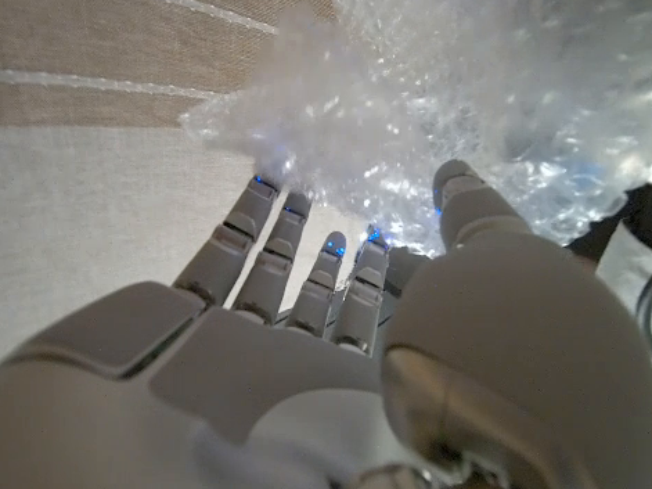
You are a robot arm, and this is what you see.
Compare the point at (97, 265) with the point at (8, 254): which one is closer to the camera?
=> The point at (8, 254).
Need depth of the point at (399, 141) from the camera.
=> 5.4 in.
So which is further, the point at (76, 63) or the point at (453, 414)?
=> The point at (76, 63).
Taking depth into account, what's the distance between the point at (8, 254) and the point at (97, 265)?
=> 4.2 in.
